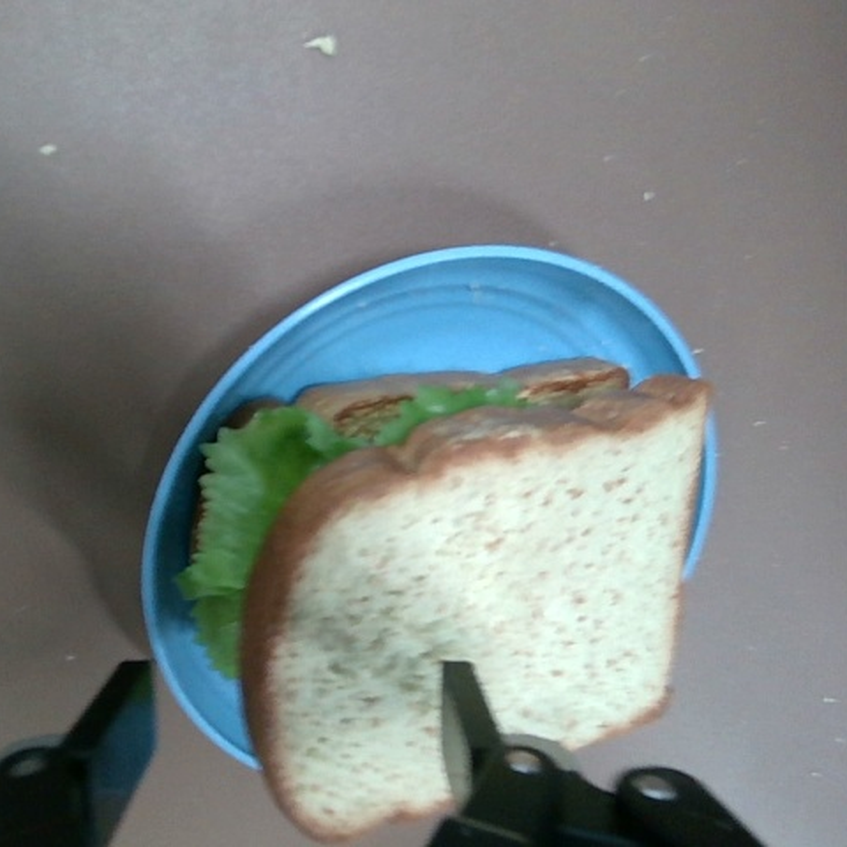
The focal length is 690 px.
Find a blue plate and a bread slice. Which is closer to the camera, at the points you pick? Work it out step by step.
Blue plate: at (464, 307), depth: about 21.0 cm
Bread slice: at (512, 542), depth: about 16.7 cm
Compare the depths: 16.7 < 21.0
Answer: bread slice
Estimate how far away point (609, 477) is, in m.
0.17
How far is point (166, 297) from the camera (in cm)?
19.4
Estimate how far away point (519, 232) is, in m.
0.22
